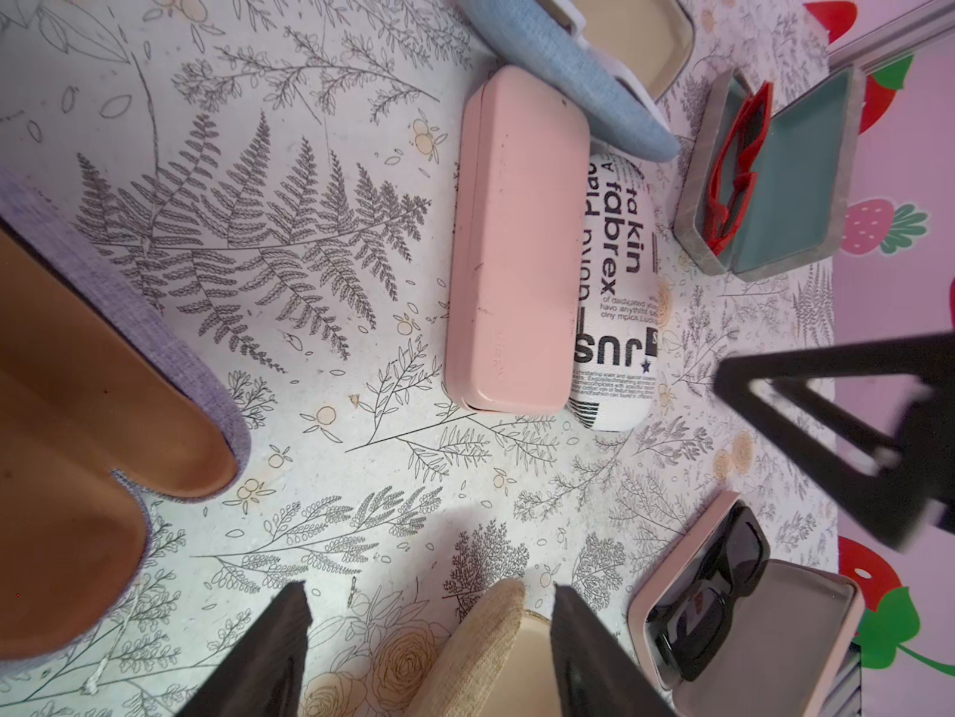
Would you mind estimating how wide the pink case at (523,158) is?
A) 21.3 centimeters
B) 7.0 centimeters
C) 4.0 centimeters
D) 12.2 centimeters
B) 7.0 centimeters

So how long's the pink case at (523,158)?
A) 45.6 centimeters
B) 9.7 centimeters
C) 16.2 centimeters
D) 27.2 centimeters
C) 16.2 centimeters

